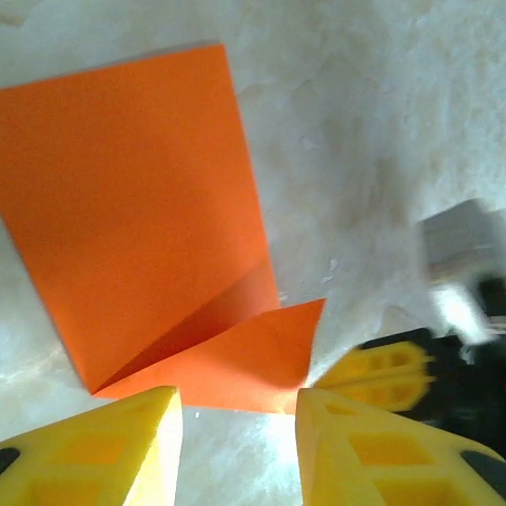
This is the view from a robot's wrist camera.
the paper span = 14.2 cm
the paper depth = 14.2 cm
